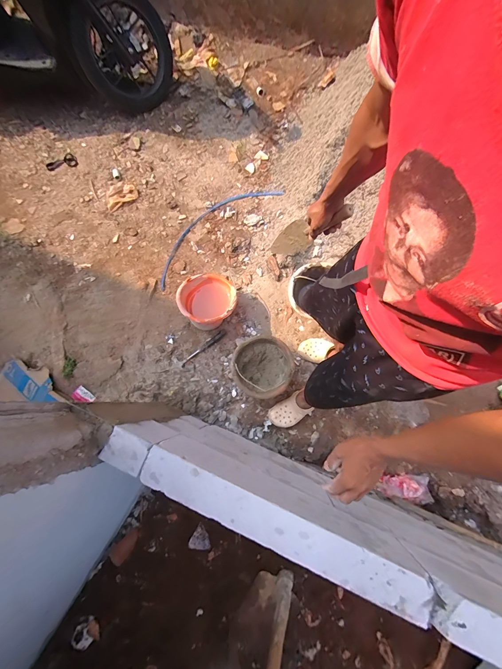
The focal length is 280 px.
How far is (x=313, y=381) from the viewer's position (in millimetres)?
797

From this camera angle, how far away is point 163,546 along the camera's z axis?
1.030 m

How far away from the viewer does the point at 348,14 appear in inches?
52.45

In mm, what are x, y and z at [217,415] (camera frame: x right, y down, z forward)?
(-141, 345, 1188)

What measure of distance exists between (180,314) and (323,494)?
0.933m

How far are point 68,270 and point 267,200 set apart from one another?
1.048 metres

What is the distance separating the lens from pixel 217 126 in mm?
1504

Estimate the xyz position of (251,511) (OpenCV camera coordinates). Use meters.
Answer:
(0.001, 0.348, 0.549)

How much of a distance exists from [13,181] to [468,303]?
6.932 ft

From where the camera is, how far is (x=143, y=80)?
1.518 metres

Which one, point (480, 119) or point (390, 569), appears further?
point (390, 569)

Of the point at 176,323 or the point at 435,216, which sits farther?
the point at 176,323

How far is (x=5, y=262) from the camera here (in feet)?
4.514

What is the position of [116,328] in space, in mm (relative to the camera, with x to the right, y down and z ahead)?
(-596, -27, 1238)

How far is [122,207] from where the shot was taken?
4.779ft

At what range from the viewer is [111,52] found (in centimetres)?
135.1

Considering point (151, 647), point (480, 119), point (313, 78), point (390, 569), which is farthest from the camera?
point (313, 78)

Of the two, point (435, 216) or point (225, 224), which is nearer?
point (435, 216)

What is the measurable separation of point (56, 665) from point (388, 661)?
3.508 ft

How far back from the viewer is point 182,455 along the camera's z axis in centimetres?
60.7

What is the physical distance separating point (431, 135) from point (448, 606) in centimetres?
72.7

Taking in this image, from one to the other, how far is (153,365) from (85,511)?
1.927 feet

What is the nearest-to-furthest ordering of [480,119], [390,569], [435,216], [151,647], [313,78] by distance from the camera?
[480,119]
[435,216]
[390,569]
[151,647]
[313,78]
